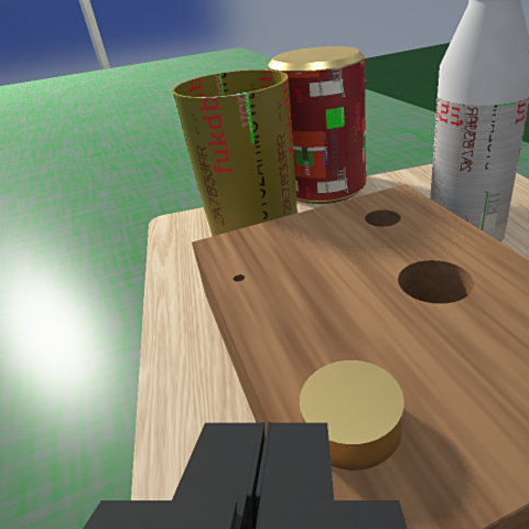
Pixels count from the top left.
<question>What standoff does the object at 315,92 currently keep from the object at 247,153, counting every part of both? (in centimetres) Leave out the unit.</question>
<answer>1</answer>
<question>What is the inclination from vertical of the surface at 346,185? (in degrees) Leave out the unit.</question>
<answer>0</answer>
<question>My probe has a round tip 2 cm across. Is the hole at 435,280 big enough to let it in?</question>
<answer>Yes</answer>
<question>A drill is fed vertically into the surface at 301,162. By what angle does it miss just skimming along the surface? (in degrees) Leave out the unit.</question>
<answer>0</answer>
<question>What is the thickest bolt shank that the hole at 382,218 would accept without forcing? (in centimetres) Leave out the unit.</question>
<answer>2</answer>
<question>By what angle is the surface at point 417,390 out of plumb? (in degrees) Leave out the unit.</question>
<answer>90</answer>
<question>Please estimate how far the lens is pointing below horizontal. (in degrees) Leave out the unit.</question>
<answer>33</answer>
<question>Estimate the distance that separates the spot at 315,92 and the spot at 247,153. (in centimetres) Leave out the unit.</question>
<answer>8</answer>
